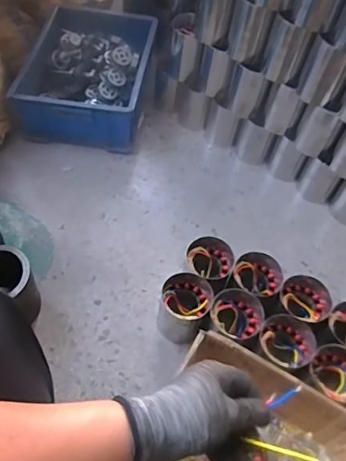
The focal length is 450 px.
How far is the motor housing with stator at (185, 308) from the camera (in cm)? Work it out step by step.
Endpoints: (185, 272), (185, 344)
Actual size ~ 14.0 cm
Size in pixels = 344 - 272 = 72 px
Depth = focal length * actual size / size in pixels = 450 * 14.0 / 72 = 87.5 cm
